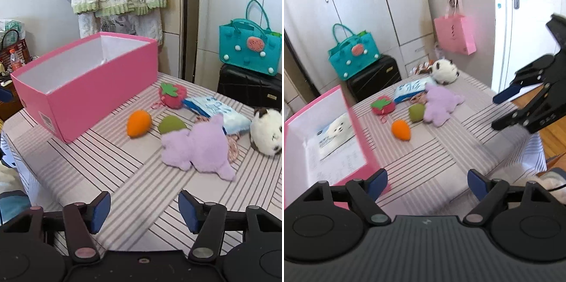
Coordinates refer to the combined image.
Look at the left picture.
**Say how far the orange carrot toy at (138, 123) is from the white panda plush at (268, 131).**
Roughly 0.207 m.

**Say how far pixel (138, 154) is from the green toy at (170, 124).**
Roughly 0.069 m.

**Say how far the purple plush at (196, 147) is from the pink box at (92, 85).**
Roughly 0.195 m.

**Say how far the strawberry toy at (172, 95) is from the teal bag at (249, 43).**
Roughly 0.604 m.

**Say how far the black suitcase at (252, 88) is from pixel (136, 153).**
Roughly 0.734 m.

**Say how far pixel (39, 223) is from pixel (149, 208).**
Roughly 0.181 m.

